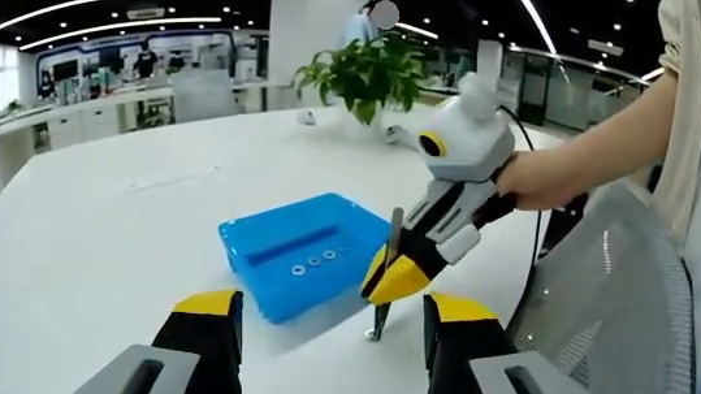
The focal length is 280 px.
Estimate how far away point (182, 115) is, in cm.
149.1
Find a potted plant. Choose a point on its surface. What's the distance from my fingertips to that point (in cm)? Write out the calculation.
Where the fingertips would meet: pixel (344, 289), depth ≈ 11.6 cm
Potted plant: pixel (375, 73), depth ≈ 72.2 cm
Forward = object depth - fingertip depth = 72.2 - 11.6 = 60.6 cm
Right of the fingertips ≈ 10.1 cm
Down from the fingertips ≈ -29.8 cm
Total distance = √(forward² + right² + down²) = √(60.6² + 10.1² + (-29.8)²) = 68.3 cm
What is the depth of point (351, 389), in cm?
16.0
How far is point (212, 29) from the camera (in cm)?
443.3
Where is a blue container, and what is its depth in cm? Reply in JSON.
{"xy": [302, 252], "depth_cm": 32.5}
